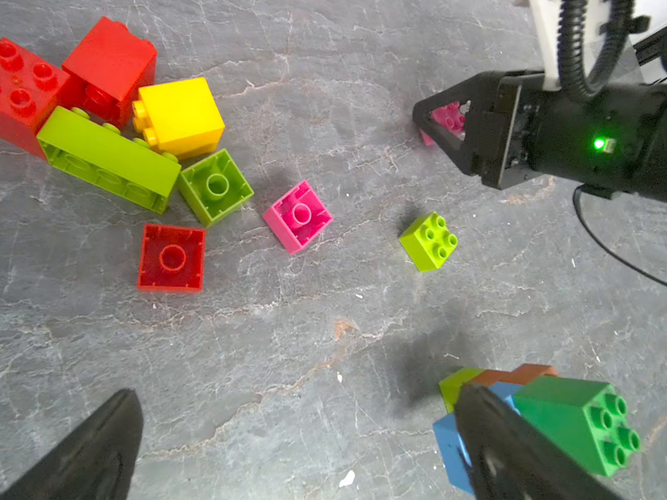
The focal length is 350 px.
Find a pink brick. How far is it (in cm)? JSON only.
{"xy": [296, 216], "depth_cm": 23.0}
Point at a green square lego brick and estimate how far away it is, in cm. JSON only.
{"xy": [214, 188], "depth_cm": 21.1}
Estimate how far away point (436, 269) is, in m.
0.28
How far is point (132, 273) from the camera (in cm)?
19.2
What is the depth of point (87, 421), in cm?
8.0
